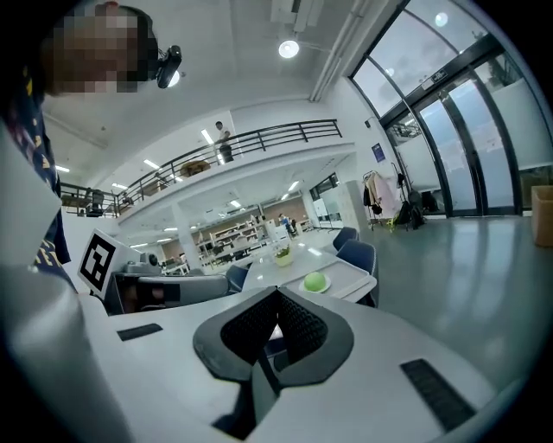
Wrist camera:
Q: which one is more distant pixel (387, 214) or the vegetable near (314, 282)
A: pixel (387, 214)
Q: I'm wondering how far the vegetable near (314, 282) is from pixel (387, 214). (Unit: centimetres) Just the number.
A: 367.1
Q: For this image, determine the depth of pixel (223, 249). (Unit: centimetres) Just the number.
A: 344.5
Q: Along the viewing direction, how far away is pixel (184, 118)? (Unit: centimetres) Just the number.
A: 273.3
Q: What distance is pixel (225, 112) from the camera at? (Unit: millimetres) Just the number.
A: 3365
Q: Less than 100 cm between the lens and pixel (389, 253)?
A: no
